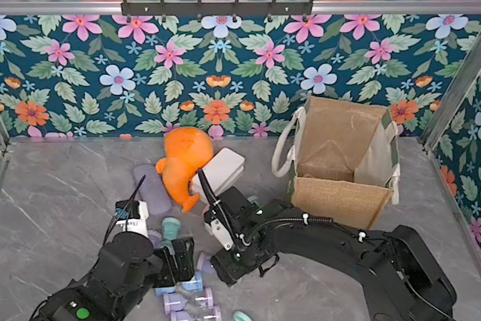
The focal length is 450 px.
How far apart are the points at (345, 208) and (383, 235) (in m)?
0.32
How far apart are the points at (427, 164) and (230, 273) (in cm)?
72.5
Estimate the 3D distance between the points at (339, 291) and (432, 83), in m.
0.59
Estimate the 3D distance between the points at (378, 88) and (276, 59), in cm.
28.5
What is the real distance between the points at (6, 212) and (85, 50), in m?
0.43
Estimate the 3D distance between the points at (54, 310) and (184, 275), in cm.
21.8
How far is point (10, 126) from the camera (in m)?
1.24
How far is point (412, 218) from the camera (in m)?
1.07
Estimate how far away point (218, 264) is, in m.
0.88
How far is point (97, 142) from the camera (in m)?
1.24
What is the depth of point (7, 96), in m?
1.16
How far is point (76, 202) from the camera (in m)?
1.10
